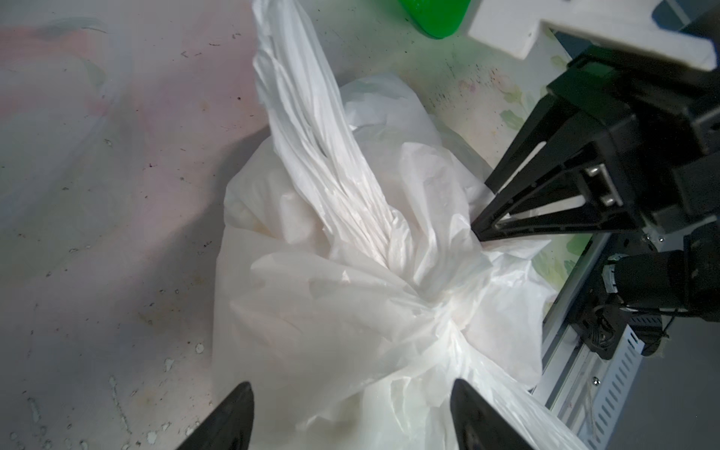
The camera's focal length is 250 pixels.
**In this image, which is closer: pixel (119, 294) or pixel (588, 111)?**
pixel (588, 111)

**How much farther from the camera is pixel (214, 56) than pixel (530, 179) in millimetres? Number only.**
121

**what is distance of pixel (186, 42) to the camera
Give it in millimetres. Number only.**
248

**From pixel (214, 56), how far is pixel (588, 111) in millimetres? Number only.**
307

